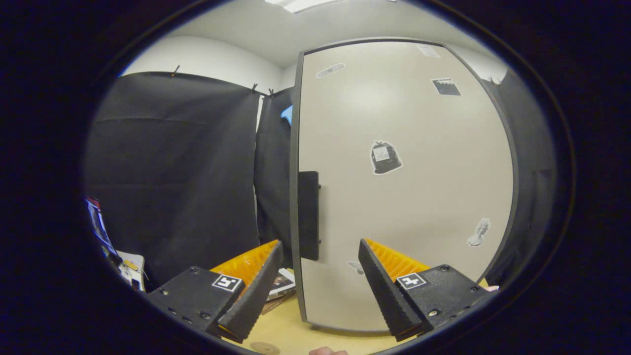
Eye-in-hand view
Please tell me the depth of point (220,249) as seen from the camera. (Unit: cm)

74.0 centimeters

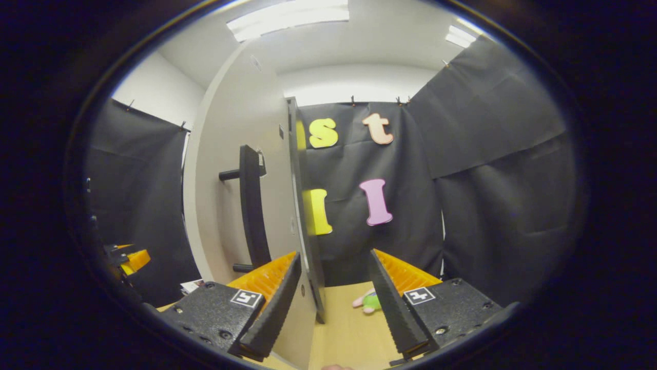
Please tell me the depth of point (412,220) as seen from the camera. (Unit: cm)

99.2 centimeters

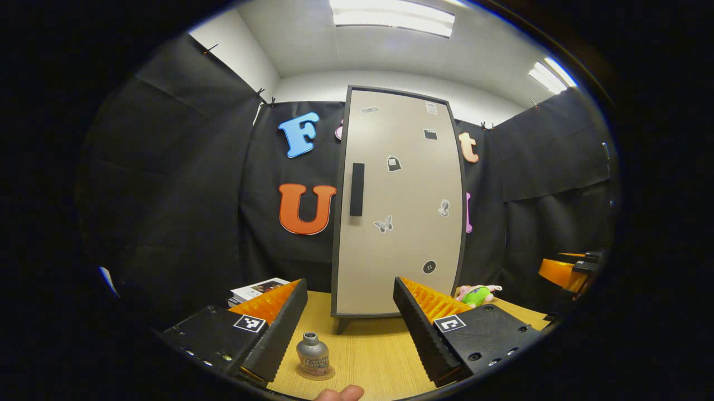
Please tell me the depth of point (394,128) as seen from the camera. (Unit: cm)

49.4 centimeters

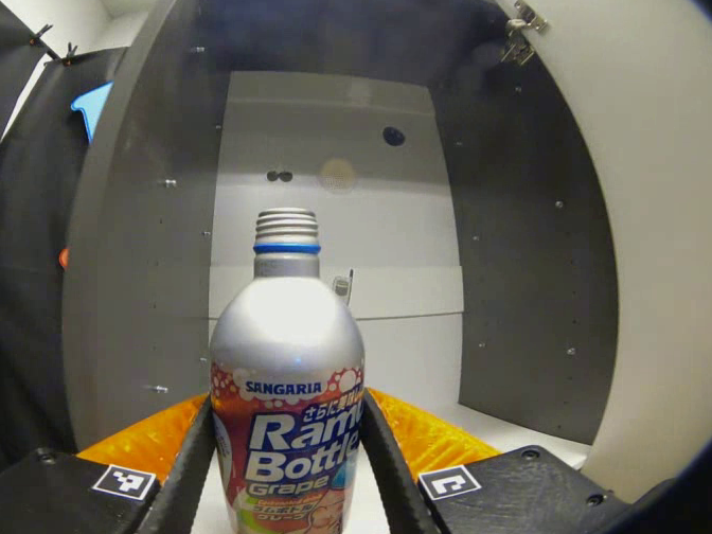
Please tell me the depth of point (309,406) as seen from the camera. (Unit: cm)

9.9 centimeters

